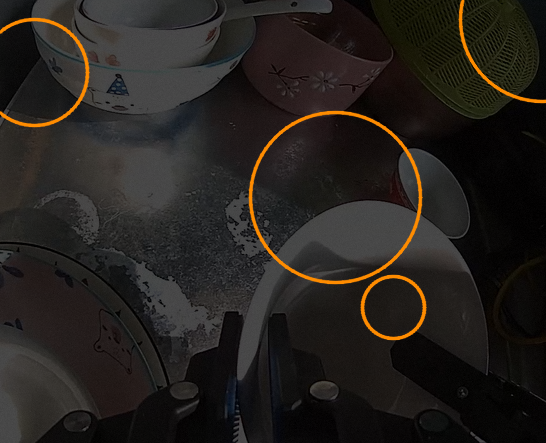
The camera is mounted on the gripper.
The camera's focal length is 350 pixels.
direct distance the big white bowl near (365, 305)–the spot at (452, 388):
2.1 in
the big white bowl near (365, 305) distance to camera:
5.8 in
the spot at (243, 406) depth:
3.4 in
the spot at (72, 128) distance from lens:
10.4 in
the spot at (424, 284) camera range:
5.6 in
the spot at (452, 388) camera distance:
4.4 in
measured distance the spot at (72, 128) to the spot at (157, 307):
6.9 in
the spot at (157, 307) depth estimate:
9.0 in
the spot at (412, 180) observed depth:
14.7 in
